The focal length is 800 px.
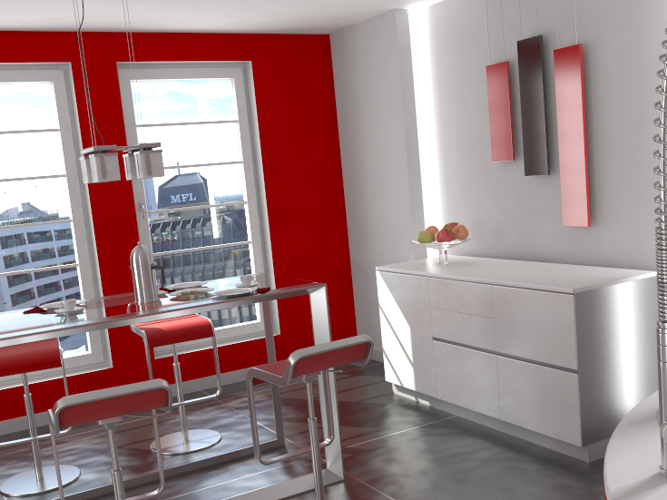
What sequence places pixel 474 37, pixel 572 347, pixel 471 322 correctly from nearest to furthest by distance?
pixel 572 347 → pixel 471 322 → pixel 474 37

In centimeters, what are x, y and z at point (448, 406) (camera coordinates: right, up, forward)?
(71, -96, 489)

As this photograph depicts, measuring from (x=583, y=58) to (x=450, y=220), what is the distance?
5.29 feet

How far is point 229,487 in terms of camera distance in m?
4.05

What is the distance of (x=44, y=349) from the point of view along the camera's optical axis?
4295mm

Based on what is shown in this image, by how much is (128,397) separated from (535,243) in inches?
115

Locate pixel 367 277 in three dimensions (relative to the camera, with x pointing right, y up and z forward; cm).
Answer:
(27, -22, 642)

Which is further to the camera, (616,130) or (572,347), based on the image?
(616,130)

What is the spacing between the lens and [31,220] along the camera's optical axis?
5574 millimetres

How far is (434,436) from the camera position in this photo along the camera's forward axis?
449cm

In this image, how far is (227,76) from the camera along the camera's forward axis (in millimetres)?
6174

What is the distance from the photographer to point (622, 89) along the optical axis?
422 cm

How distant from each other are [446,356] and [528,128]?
4.75 ft

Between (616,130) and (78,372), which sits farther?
(78,372)

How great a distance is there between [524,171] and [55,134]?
3160 millimetres

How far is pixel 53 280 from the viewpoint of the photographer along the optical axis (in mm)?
5653

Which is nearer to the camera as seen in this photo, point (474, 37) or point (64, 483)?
point (64, 483)

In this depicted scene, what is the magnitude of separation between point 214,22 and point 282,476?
314 cm

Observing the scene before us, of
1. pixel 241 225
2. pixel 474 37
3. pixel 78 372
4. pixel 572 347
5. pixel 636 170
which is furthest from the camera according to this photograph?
pixel 241 225

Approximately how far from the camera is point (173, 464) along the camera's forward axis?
14.7 ft

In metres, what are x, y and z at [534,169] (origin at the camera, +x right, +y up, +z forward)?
(1.20, 0.48, 4.80)

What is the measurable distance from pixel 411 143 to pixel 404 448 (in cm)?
230

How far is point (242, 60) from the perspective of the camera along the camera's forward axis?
611cm
